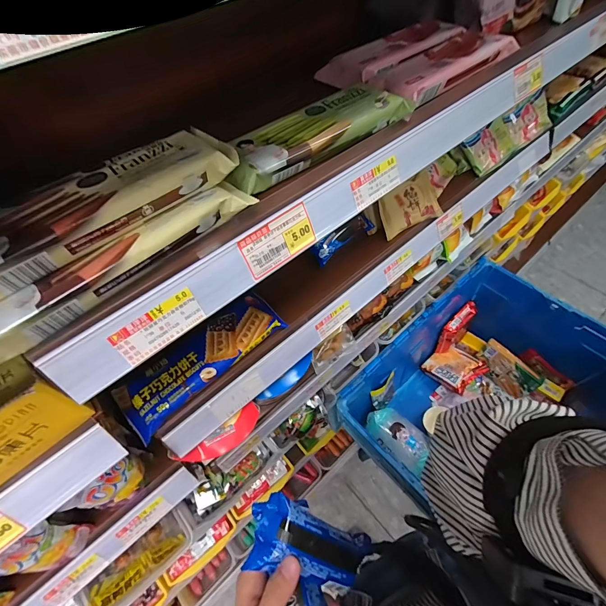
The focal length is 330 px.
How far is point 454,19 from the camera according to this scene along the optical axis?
1.460ft

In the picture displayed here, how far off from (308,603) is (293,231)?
1.051 ft

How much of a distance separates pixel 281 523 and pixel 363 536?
0.315ft

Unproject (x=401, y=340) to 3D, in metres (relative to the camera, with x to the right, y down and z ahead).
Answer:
(0.226, 0.085, 0.761)

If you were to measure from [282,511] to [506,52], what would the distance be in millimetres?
550

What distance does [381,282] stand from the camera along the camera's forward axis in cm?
50.6

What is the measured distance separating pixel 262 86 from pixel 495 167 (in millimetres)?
431

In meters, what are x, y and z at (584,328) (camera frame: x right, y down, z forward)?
(0.662, 0.060, 0.781)

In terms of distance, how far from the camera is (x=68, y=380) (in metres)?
0.221

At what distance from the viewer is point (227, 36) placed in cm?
45.7

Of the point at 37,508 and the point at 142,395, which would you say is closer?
the point at 37,508

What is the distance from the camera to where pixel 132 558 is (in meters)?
0.509

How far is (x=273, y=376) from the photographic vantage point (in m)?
0.442

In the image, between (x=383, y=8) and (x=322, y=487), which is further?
(x=322, y=487)

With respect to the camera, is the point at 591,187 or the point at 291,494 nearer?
the point at 291,494

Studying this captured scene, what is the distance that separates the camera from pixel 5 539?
0.264 meters

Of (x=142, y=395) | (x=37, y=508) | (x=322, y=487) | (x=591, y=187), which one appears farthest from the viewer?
(x=591, y=187)

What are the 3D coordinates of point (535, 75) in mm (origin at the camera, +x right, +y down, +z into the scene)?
(301, -293, 429)

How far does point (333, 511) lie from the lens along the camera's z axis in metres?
1.215

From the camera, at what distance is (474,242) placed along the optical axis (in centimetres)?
75.0

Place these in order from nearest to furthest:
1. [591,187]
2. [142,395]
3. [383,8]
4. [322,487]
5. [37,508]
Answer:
[37,508]
[142,395]
[383,8]
[322,487]
[591,187]

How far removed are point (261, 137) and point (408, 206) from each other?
0.989ft

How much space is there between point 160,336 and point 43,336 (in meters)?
0.069
